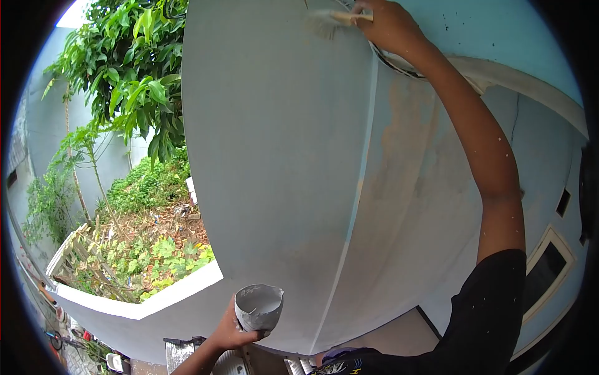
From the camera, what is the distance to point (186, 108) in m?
0.296

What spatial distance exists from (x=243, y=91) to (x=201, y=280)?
0.645m

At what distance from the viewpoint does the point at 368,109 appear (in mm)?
414

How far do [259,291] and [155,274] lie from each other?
43.60 inches

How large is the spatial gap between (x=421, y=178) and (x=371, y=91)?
39.4 cm

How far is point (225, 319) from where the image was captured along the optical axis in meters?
0.303

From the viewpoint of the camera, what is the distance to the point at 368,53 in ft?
1.099

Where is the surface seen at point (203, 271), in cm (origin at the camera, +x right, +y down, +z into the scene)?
(-38.1, 31.9, 63.5)

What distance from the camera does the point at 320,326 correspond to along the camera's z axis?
3.379 feet

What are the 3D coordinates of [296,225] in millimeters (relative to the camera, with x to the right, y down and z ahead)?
(-14, 99, 531)

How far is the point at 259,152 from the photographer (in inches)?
15.38

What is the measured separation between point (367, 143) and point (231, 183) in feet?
1.114

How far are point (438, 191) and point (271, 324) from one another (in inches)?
31.53

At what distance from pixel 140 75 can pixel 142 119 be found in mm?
983

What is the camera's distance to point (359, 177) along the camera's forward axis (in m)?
0.503

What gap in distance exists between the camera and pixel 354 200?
0.539 m

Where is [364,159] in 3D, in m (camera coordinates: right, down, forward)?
(0.162, -0.079, 0.472)

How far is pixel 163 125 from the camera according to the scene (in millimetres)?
1020
